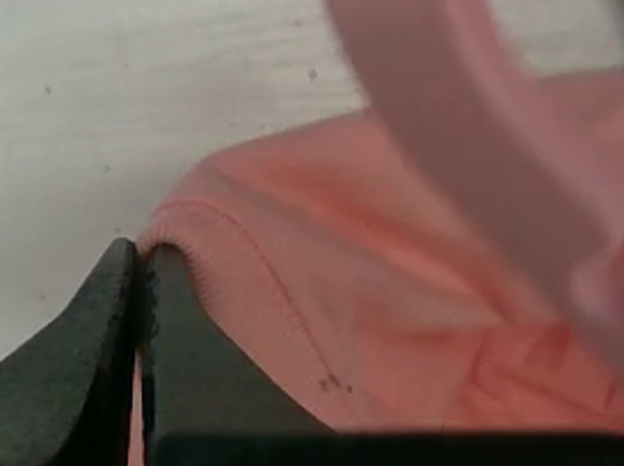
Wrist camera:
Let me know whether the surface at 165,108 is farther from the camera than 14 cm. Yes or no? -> yes
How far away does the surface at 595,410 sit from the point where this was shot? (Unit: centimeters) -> 23.4
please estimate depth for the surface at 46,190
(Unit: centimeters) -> 24.7
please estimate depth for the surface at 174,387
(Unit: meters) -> 0.089
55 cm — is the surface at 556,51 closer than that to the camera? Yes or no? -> yes
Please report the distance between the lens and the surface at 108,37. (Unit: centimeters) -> 24.7
